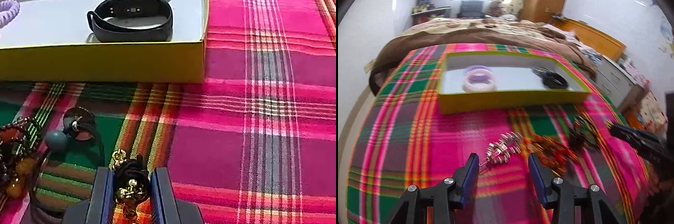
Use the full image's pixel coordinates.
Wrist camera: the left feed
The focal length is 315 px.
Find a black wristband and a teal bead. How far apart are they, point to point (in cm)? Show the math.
Black wristband: pixel (131, 19), depth ~ 25.9 cm
Teal bead: pixel (56, 141), depth ~ 17.3 cm
Offset across the image ~ 10.0 cm
Depth offset = 25.9 - 17.3 = 8.6 cm
Distance = sqrt(offset across the image**2 + depth offset**2) = sqrt(10.0**2 + 8.6**2) = 13.2 cm
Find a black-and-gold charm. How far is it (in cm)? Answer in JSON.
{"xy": [129, 187], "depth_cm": 11.9}
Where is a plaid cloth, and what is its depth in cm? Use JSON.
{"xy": [284, 113], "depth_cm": 17.1}
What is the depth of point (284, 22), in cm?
23.1
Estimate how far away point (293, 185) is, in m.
0.14
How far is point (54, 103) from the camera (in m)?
0.21
